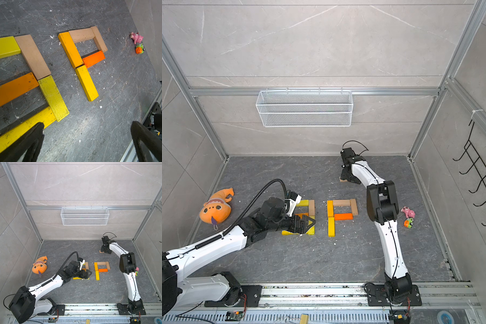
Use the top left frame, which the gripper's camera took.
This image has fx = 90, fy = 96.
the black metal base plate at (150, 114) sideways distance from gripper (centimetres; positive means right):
+27.0
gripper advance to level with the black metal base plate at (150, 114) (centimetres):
21.8
